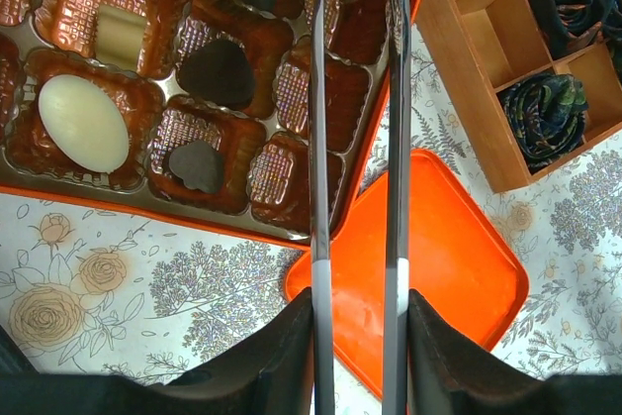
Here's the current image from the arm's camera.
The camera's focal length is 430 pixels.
The dark heart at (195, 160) would vanish from the frame earliest under a pan in which direction, right or left?

right

Rotate the picture 90 degrees anticlockwise: which edge, top or bottom, is the dark heart now closer to?

bottom

